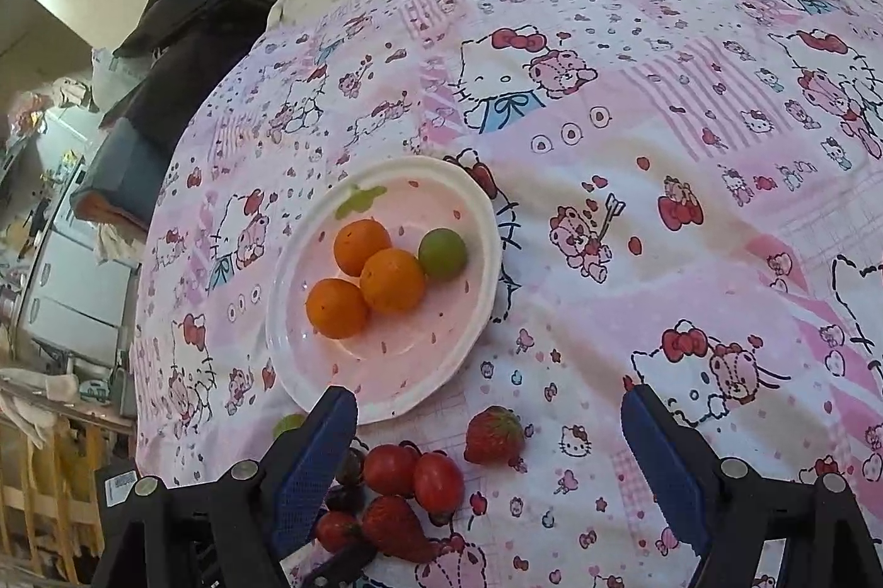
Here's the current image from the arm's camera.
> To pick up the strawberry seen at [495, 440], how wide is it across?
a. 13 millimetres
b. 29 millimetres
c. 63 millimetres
b
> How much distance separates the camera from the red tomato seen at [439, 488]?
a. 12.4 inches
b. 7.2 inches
b
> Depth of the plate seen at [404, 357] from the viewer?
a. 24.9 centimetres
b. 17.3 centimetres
a
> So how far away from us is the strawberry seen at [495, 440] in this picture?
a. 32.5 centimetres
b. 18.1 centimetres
b
